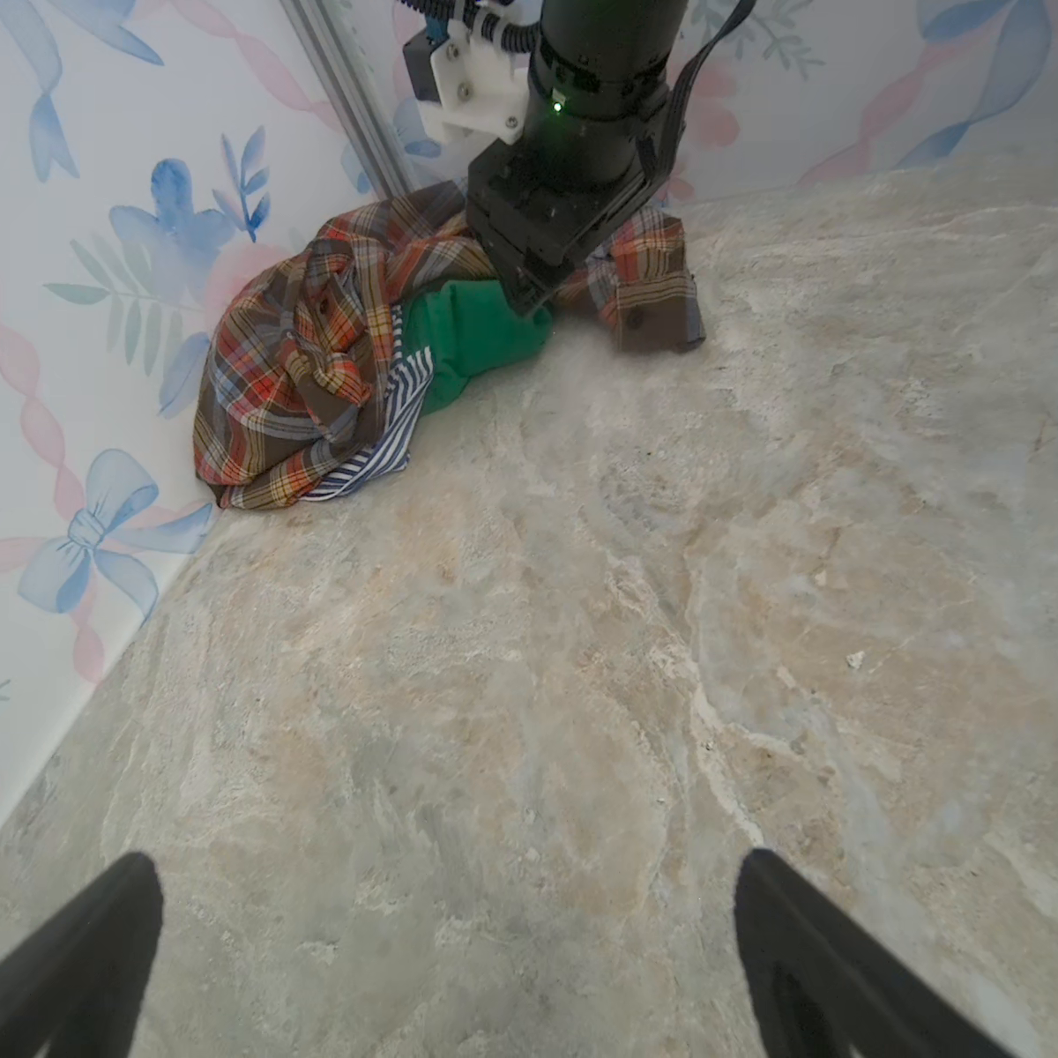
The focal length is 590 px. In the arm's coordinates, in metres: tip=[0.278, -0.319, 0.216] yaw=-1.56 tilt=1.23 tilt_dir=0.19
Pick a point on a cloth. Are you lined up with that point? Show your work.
Cloth: at (464, 321)
Spot straight below the gripper: (680, 1006)
Error right in the image ≈ -0.050 m
Error up in the image ≈ 0.409 m
Image right, in the arm's axes = (cos(yaw), sin(yaw)) = (cos(-1.56), sin(-1.56)) = (0.011, -1.000)
Image up, in the arm's axes = (-sin(yaw), cos(yaw)) = (1.000, 0.011)
Move = error right * image right + error up * image up = -0.050 * (0.011, -1.000) + 0.409 * (1.000, 0.011) = (0.408, 0.054) m
Goal = tip + move = (0.278, -0.319) + (0.408, 0.054) = (0.686, -0.265) m
Length of the move = sqrt(0.408^2 + 0.054^2) = 0.412 m
Lined up (within 0.02 m)? 0.412 >= 0.02, so no
